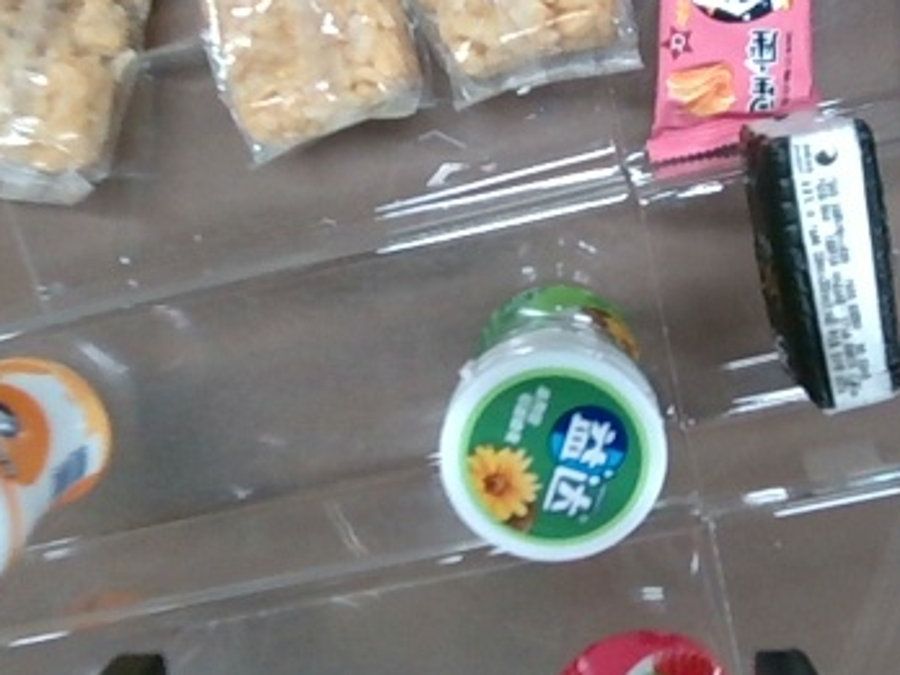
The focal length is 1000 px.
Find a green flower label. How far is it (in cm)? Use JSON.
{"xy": [554, 446], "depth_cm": 23.8}
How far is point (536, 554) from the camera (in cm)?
24.5
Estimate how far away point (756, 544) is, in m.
0.37
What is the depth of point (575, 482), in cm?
24.0
